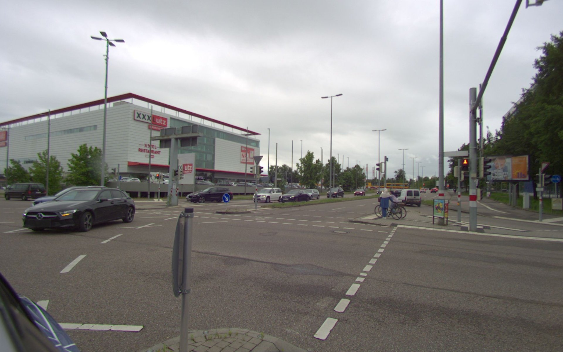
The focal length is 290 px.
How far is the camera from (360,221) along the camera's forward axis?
14.6 meters

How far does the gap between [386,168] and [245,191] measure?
41.9 m

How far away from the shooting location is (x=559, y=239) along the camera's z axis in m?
11.2

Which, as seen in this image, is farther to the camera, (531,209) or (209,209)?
(531,209)

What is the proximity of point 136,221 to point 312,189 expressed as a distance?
60.8 m

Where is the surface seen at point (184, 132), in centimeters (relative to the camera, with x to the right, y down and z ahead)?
(-797, -352, 2508)

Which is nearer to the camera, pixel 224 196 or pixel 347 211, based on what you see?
pixel 224 196

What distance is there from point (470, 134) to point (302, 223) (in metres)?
8.47

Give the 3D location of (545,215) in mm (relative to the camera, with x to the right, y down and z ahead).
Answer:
(20337, 3007, 22178)

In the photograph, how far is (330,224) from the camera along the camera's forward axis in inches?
543

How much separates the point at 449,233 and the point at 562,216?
1639 centimetres

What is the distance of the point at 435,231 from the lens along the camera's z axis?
12.4 meters

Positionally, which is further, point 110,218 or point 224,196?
point 224,196

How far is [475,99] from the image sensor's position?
13.0 meters

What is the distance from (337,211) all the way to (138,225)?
1430cm

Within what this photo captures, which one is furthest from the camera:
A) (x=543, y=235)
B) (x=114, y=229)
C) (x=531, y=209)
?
(x=531, y=209)

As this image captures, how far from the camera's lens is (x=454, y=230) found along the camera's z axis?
12.8 metres

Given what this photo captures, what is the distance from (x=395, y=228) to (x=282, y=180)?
156ft

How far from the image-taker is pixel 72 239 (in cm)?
831

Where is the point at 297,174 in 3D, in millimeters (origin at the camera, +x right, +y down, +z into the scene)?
(5100, -6, 71992)

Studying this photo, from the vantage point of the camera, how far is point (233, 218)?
16.1 metres

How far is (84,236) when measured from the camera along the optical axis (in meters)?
8.91

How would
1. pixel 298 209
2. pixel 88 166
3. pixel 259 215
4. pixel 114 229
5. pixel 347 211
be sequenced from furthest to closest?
1. pixel 88 166
2. pixel 298 209
3. pixel 347 211
4. pixel 259 215
5. pixel 114 229
